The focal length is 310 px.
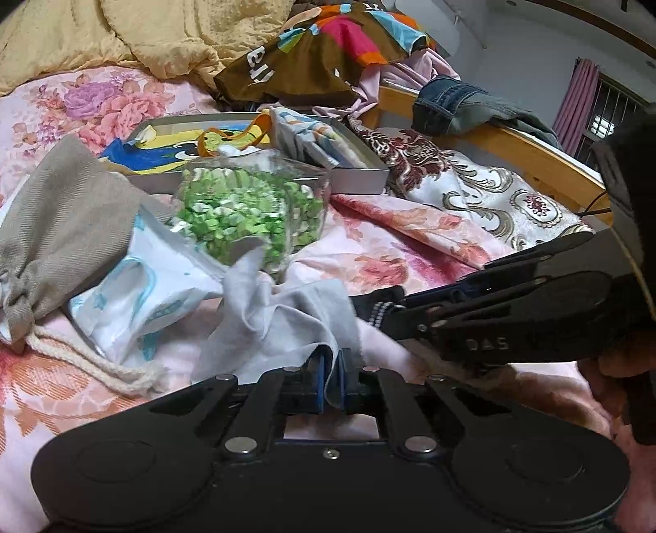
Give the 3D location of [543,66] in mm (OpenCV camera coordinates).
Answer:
(1924, -1965, 1740)

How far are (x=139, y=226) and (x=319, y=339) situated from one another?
0.377 ft

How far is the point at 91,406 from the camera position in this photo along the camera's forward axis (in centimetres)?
9.1

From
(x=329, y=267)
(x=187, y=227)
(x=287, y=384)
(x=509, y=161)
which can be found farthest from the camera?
(x=509, y=161)

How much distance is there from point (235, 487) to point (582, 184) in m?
0.578

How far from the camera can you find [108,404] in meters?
0.096

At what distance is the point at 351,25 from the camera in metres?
0.505

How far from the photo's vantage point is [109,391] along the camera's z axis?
10.1 cm

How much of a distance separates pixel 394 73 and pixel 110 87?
632 millimetres

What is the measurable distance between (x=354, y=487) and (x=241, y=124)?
571mm

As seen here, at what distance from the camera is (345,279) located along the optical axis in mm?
254

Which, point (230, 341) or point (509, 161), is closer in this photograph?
point (230, 341)

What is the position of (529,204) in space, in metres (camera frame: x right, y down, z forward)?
(0.273, -0.108, 0.350)

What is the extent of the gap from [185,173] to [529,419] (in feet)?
0.957

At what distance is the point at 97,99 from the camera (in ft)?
1.296

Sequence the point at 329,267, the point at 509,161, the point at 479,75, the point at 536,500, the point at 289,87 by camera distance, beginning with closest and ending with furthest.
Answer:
1. the point at 536,500
2. the point at 329,267
3. the point at 509,161
4. the point at 289,87
5. the point at 479,75

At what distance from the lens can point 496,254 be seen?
29.0 centimetres

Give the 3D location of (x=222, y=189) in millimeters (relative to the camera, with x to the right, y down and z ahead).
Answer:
(-95, -81, 246)

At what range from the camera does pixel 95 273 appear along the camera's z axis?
0.134m

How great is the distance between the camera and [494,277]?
17.7 centimetres

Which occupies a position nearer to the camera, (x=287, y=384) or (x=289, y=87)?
(x=287, y=384)

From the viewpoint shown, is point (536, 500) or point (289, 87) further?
point (289, 87)

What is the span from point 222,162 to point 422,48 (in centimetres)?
58.8
